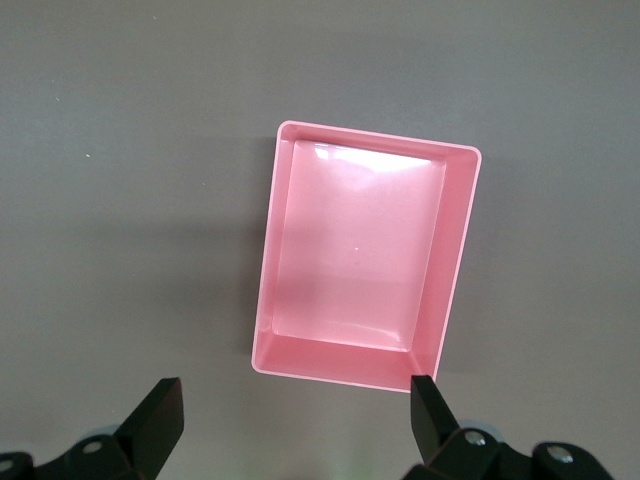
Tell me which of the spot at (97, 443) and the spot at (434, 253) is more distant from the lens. It would be the spot at (434, 253).
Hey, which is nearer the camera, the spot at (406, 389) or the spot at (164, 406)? Going with the spot at (164, 406).
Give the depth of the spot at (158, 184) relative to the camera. It's roughly 56.0 cm from the lens.
